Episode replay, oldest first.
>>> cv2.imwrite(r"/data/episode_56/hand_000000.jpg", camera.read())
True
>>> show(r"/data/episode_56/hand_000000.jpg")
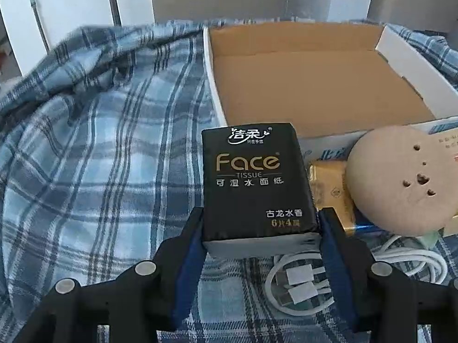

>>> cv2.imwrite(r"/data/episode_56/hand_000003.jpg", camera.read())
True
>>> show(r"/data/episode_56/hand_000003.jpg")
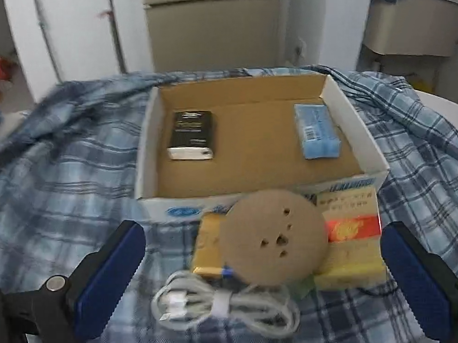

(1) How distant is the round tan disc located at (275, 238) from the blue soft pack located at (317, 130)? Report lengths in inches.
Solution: 6.3 inches
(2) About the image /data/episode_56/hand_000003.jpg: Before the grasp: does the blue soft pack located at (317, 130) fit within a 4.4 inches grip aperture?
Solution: yes
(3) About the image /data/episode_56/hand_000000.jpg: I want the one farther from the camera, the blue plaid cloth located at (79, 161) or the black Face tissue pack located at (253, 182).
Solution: the blue plaid cloth
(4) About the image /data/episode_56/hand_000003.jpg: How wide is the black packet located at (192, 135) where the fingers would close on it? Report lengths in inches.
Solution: 2.0 inches
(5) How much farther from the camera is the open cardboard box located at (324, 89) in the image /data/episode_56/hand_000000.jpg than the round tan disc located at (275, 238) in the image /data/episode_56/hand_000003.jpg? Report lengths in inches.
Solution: 3.7 inches
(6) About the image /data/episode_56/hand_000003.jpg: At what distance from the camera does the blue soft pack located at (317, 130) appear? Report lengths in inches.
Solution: 12.8 inches
